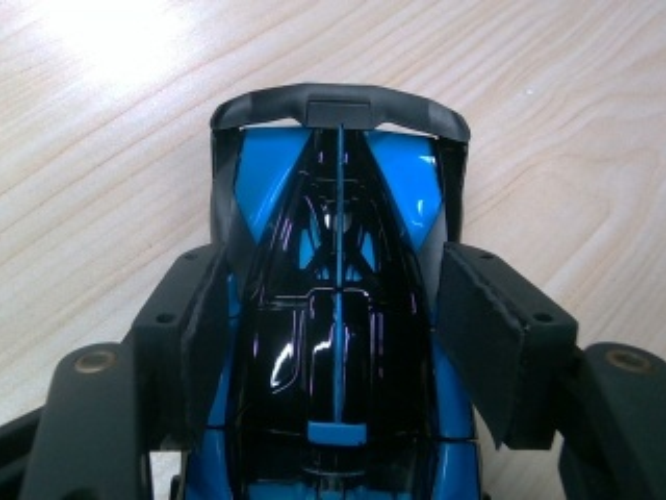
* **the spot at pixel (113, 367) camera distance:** 61 mm.
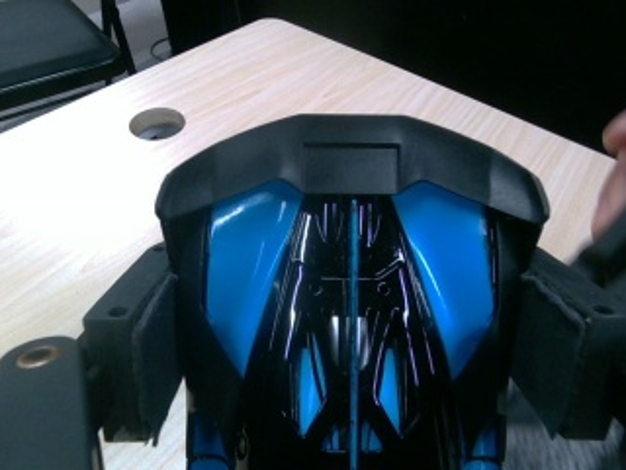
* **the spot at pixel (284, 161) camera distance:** 73 mm.
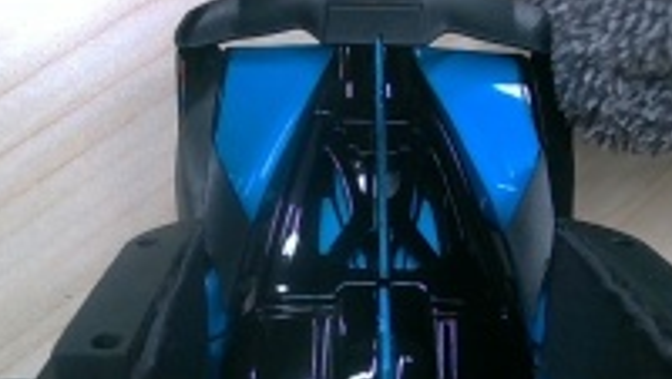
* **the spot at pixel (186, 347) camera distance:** 81 mm.
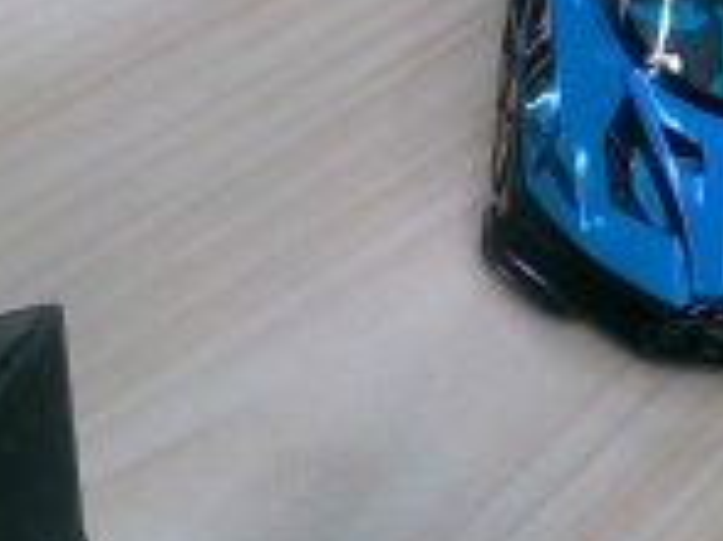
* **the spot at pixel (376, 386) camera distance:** 160 mm.
